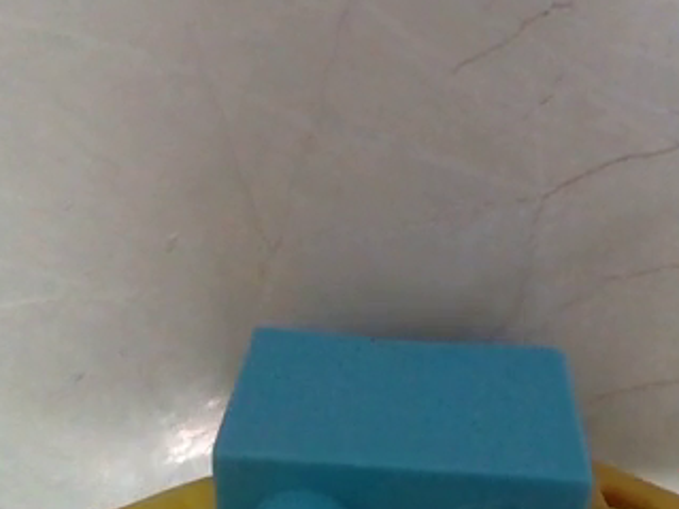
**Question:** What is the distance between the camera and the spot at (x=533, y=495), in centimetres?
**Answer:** 7.0

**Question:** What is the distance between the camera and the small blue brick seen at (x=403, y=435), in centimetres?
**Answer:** 7.4

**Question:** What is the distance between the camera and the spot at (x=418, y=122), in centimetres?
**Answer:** 8.3

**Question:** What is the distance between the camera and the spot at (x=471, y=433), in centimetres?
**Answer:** 7.4

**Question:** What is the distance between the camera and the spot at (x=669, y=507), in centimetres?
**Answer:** 7.9

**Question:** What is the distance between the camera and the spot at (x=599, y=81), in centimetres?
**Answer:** 7.8

